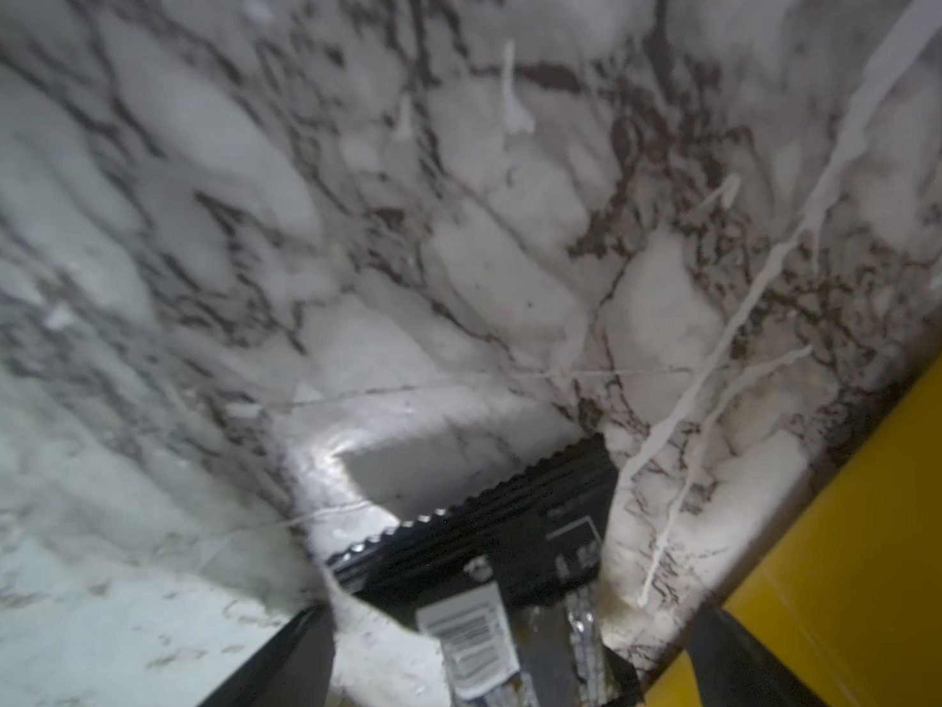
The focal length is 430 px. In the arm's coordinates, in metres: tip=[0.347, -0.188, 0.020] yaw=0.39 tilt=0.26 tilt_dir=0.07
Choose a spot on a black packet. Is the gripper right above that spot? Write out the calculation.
Black packet: pixel (476, 548)
Where the gripper would land: (506, 630)
Gap right in the picture ≈ -0.007 m
Gap up in the picture ≈ 0.031 m
Picture right, in the arm's axes = (cos(yaw), sin(yaw)) = (cos(0.39), sin(0.39)) = (0.925, 0.380)
Picture up, in the arm's axes = (-sin(yaw), cos(yaw)) = (-0.380, 0.925)
Move = gap right × picture right + gap up × picture up = -0.007 × (0.925, 0.380) + 0.031 × (-0.380, 0.925) = (-0.018, 0.026) m
Goal = tip + move = (0.347, -0.188) + (-0.018, 0.026) = (0.329, -0.162) m
Length of the move = √((-0.018)² + 0.026²) = 0.032 m
Lined up (within 0.02 m)? 0.032 ≥ 0.02, so no
